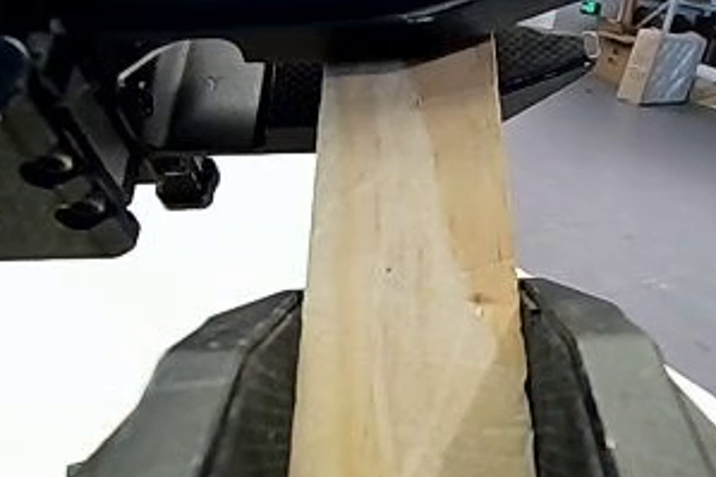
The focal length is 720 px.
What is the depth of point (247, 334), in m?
0.080
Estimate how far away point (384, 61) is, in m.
0.110
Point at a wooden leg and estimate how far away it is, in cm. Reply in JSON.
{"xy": [413, 435], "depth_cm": 8.4}
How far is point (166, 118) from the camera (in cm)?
14.6
